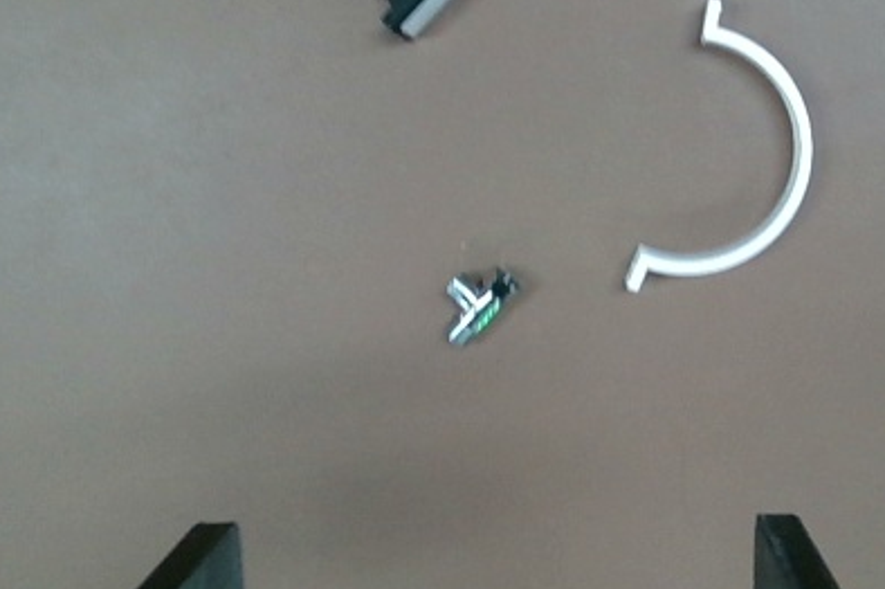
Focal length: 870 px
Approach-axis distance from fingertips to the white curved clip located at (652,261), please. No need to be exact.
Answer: ~41 cm
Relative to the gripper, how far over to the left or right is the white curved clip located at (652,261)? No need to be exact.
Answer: right by 7 cm
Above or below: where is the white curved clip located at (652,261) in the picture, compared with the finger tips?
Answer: above
